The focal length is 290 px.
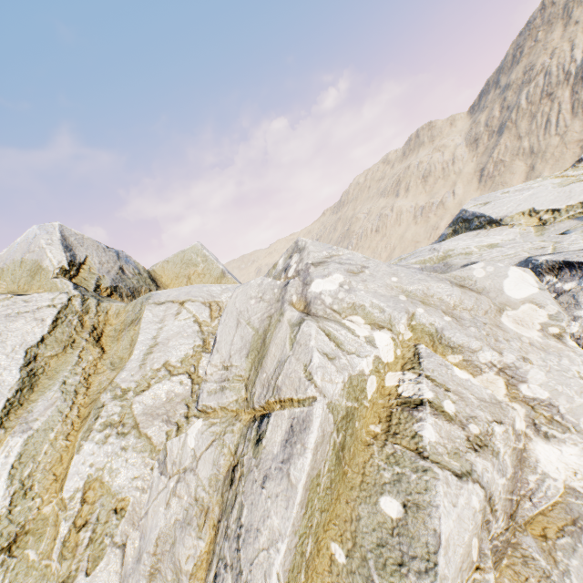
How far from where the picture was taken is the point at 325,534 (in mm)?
3764

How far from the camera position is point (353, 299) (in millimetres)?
5504

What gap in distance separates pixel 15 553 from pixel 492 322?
9826 millimetres

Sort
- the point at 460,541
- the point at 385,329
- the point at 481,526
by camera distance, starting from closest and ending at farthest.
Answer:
the point at 460,541, the point at 481,526, the point at 385,329

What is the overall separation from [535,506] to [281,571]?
312 cm

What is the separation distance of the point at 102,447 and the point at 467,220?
60.2ft

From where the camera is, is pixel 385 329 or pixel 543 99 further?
pixel 543 99

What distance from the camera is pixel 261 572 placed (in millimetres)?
3383

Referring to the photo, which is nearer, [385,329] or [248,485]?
[248,485]

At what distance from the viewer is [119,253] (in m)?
13.2

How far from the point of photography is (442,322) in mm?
4801

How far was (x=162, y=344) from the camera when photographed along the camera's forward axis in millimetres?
8500

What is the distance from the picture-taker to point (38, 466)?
6457mm

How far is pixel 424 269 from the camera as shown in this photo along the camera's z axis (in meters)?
6.33

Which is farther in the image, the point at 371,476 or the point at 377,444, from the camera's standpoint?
the point at 377,444

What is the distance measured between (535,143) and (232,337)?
64.2 meters

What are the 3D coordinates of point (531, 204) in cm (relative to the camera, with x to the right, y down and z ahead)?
(1096, -397, 1331)

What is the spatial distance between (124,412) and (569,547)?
27.5 ft

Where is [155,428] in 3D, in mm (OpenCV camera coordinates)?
(-3363, 3386, 7199)

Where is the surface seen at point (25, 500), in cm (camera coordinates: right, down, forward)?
(-553, 434, 605)

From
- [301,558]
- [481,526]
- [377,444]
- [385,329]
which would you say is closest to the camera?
[481,526]

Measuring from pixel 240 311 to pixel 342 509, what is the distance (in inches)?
170

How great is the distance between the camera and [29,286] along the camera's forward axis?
32.1ft
